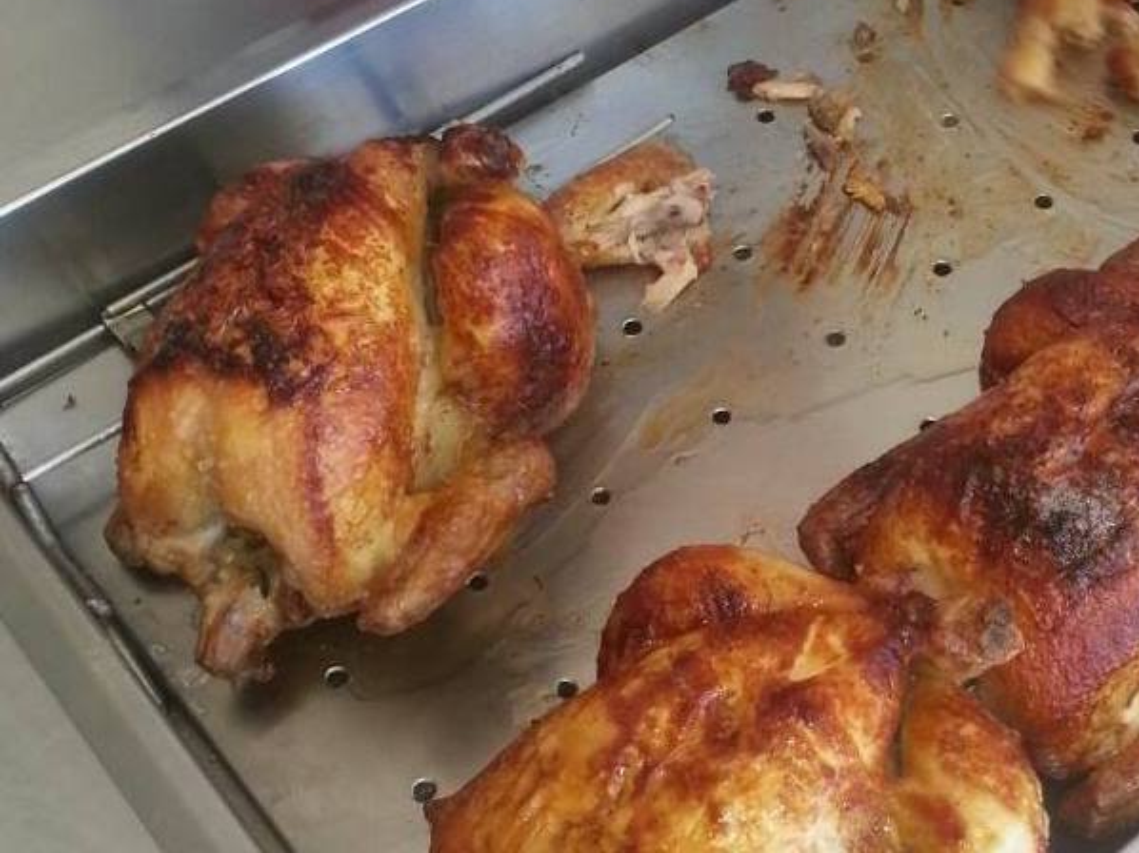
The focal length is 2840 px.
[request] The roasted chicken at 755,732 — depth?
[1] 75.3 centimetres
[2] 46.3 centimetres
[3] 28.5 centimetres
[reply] 1
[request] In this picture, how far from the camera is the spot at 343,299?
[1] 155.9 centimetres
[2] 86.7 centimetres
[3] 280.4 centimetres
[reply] 2
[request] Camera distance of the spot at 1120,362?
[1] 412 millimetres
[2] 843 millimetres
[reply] 2
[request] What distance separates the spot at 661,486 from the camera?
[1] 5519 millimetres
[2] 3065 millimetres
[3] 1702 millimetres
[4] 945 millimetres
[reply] 4
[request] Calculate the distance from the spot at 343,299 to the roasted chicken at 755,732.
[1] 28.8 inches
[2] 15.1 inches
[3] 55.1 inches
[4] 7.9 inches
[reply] 4
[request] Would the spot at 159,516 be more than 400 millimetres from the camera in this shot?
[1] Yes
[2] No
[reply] 1
